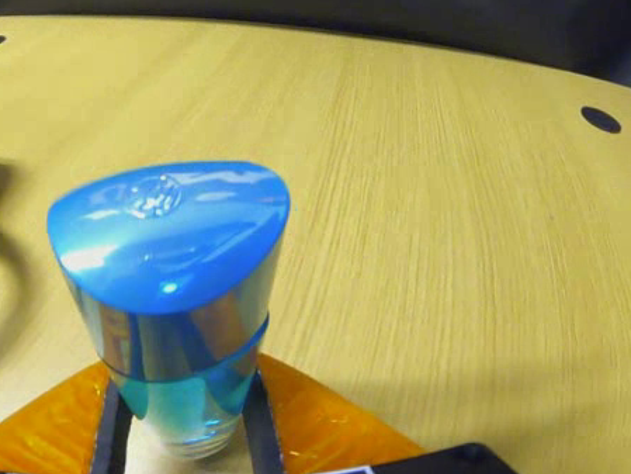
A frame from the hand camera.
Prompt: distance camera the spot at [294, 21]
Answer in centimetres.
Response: Approx. 55.8 centimetres

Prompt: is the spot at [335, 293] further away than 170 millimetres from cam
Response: Yes

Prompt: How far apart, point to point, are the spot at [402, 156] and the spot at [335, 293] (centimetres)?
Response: Approx. 16.3 centimetres

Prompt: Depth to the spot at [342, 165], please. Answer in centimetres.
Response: Approx. 35.6 centimetres

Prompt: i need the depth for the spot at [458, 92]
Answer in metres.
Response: Approx. 0.465 metres

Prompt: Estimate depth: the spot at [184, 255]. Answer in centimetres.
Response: Approx. 6.8 centimetres

